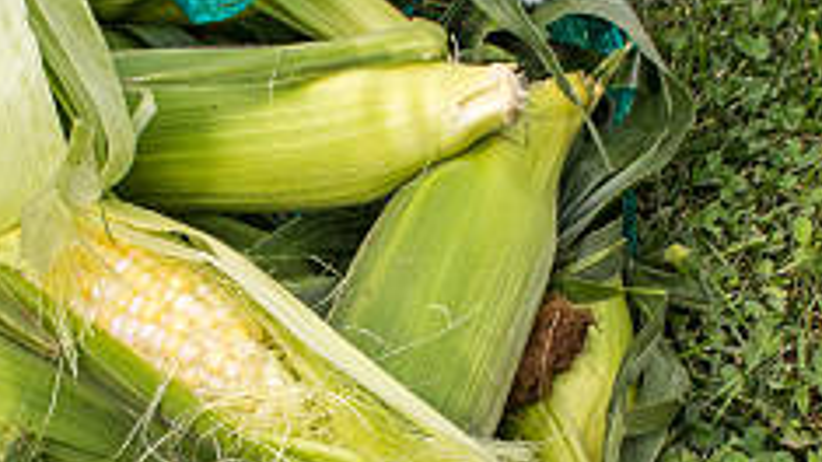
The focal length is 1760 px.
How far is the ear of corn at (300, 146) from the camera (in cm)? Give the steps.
Edge pixels: (133, 159), (518, 116)
Physical size ≈ 13.7 cm
Size in pixels = √((518 − 133)² + (159 − 116)²) = 387 px
Distance = focal length × physical size / size in pixels = 1760 × 13.7 / 387 = 62.3 cm
